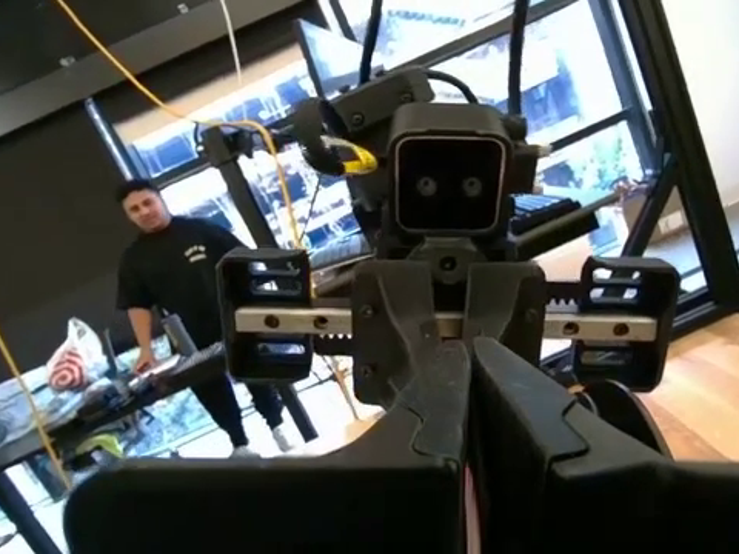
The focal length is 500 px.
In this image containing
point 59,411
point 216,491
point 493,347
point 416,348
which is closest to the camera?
point 216,491

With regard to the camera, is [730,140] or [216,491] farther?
[730,140]

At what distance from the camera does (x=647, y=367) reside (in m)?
0.199

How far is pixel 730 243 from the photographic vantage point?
1.990 feet

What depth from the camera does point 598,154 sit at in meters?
3.336

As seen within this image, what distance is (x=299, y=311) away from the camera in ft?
0.684

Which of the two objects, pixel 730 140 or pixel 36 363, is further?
pixel 36 363

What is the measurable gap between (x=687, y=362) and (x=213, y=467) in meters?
0.685

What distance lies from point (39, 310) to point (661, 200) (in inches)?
143.25

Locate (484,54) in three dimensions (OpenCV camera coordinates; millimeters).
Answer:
(739, -1428, 3146)

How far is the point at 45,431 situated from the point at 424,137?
248.8cm

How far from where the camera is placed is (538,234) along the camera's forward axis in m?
1.020

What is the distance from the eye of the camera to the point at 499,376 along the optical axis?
0.268 feet

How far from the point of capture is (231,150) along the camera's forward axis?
1.106 metres

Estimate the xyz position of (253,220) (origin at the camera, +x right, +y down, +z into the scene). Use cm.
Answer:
(-25.3, -12.3, 112.3)

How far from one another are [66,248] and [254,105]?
1.467 meters

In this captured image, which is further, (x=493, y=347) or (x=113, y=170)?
(x=113, y=170)

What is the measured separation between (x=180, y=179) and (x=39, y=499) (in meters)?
2.004

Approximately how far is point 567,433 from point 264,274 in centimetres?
16.4

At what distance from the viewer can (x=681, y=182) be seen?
1.985ft

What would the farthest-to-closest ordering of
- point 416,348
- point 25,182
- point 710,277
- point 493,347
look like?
1. point 25,182
2. point 710,277
3. point 416,348
4. point 493,347

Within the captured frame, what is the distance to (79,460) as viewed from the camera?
3039 mm

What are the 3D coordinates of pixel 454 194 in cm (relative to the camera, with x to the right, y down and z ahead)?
(3.6, -3.4, 20.5)
